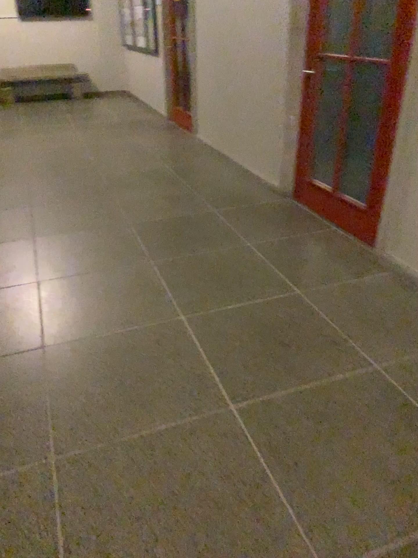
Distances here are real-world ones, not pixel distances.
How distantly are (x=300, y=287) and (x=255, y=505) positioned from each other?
139 cm

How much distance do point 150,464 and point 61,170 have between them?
3.80 metres

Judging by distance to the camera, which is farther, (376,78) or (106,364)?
(376,78)

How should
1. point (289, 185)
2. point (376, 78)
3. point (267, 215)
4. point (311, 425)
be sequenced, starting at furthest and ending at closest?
1. point (289, 185)
2. point (267, 215)
3. point (376, 78)
4. point (311, 425)

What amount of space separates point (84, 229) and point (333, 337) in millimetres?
2037

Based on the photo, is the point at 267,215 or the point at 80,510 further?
the point at 267,215

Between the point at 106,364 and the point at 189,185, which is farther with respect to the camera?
the point at 189,185

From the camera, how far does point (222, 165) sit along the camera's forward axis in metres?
4.77

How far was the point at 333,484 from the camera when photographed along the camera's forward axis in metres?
1.53

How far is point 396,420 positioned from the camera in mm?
1757

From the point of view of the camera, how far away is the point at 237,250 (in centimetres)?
305

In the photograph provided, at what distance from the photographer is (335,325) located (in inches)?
91.0

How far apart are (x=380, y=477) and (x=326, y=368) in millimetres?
559

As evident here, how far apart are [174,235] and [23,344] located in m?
1.39

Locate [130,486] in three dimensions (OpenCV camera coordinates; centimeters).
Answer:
(-26, 71, 153)

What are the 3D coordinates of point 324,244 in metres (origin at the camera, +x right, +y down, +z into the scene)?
(0.79, -0.19, 3.12)

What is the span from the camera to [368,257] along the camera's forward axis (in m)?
2.94

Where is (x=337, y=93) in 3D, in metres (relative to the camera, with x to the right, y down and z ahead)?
(0.86, -1.19, 3.06)

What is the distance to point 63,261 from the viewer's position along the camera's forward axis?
9.75 feet

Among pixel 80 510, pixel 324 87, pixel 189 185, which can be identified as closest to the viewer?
pixel 80 510

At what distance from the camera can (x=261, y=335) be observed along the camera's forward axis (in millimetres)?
2242

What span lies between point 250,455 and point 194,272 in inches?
53.4

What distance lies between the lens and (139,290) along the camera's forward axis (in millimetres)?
2643
